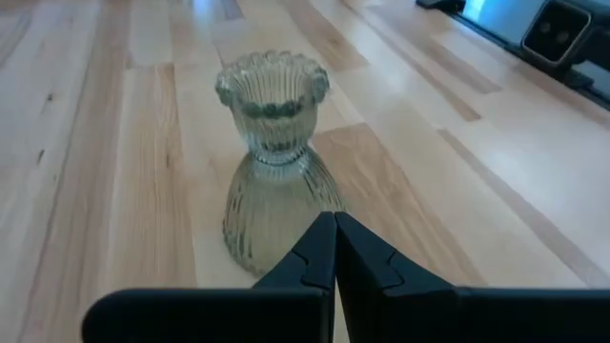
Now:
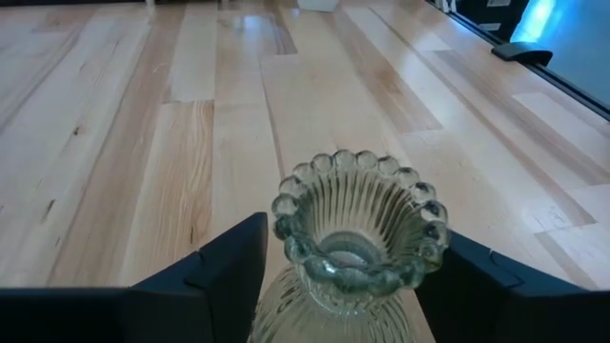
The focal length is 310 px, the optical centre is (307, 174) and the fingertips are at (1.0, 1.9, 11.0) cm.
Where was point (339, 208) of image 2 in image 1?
[262, 91]
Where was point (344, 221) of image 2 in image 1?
[268, 97]
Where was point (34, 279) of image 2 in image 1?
[41, 206]
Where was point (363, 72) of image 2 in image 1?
[306, 31]
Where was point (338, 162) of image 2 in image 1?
[254, 60]
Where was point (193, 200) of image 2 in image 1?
[166, 137]
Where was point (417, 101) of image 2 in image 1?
[351, 47]
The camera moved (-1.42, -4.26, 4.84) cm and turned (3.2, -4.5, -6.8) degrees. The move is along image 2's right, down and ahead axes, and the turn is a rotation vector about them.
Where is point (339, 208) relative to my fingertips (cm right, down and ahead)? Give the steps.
Match in image 1: (262, 91)
Lens distortion: small
Corrected for the turn = (262, 91) rotated by (-3.2, 4.5, 6.8) degrees = (296, 107)
Parallax in y = 107 - 208 = -101 px
Pixels from centre = 107 - 174 = -67 px
Depth = (focal length * move down - pixels from centre * move ahead) / parallax = (310 * (-4.26) - (-67) * 4.84) / (-101) = (-1320.6 - (-324.28)) / (-101) = -996.32 / (-101) = 9.9 cm
Right of the camera = (x - centre x) * depth / focal length = (339 - 307) * 9.9 / 310 = 1.0 cm
Down from the camera = (y - centre y) * depth / focal length = (208 - 174) * 9.9 / 310 = 1.1 cm
From the fingertips = (right, down, depth) - fingertips = (1.0, 1.1, 9.9) - (1.0, 1.9, 11.0) = (0.0, -0.8, -1.1) cm
Between the fingers? maybe
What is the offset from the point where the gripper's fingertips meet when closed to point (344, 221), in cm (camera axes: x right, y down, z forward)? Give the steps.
Match in image 1: (268, 97)
Lens distortion: small
Corrected for the turn = (268, 97) rotated by (-3.2, 4.5, 6.8) degrees = (301, 113)
Parallax in y = 113 - 221 = -108 px
Pixels from centre = 113 - 174 = -61 px
Depth = (focal length * move down - pixels from centre * move ahead) / parallax = (310 * (-4.26) - (-61) * 4.84) / (-108) = (-1320.6 - (-295.24)) / (-108) = -1025.36 / (-108) = 9.5 cm
Right of the camera = (x - centre x) * depth / focal length = (344 - 307) * 9.5 / 310 = 1.1 cm
Down from the camera = (y - centre y) * depth / focal length = (221 - 174) * 9.5 / 310 = 1.4 cm
From the fingertips = (right, down, depth) - fingertips = (1.1, 1.4, 9.5) - (1.0, 1.9, 11.0) = (0.1, -0.5, -1.5) cm
Between the fingers? yes
